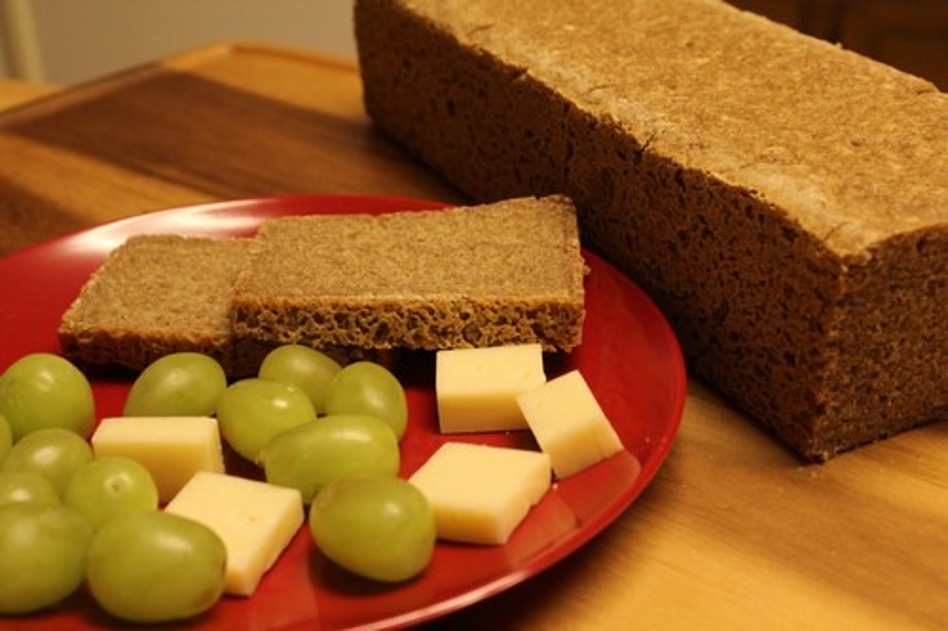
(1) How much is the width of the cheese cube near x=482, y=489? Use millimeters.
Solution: 20 millimeters
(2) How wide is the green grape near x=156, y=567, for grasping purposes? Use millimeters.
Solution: 22 millimeters
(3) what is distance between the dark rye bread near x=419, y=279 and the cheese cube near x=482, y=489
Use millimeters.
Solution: 77 millimeters
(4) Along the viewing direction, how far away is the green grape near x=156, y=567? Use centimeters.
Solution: 34 centimeters
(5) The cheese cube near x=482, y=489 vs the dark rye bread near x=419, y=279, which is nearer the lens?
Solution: The cheese cube
